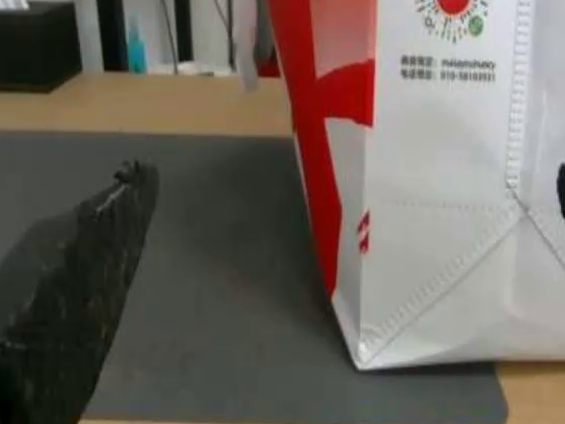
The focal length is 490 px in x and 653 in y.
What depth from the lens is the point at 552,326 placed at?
0.33m

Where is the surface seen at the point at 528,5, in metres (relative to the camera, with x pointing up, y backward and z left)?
(0.092, -0.275, -0.146)

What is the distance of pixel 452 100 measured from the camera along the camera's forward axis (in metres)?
0.29

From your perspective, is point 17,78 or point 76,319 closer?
point 76,319

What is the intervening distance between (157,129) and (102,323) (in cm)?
62.4

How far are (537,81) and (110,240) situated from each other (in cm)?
26.9

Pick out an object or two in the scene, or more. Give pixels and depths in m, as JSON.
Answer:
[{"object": "bag", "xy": [486, 80], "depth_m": 0.285}]

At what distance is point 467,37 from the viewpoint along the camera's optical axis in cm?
28.1

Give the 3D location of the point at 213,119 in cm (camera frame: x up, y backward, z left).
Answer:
(10.3, -72.6, 9.9)

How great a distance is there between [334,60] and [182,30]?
1381mm

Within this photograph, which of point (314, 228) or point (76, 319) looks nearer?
point (76, 319)

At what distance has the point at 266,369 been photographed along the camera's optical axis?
1.166ft

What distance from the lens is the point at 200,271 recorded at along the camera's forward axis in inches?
17.42

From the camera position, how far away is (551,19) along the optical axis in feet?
0.90

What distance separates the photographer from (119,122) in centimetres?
72.1

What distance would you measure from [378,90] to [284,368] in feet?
0.53

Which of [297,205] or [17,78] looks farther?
[17,78]

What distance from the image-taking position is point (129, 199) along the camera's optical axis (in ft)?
0.36
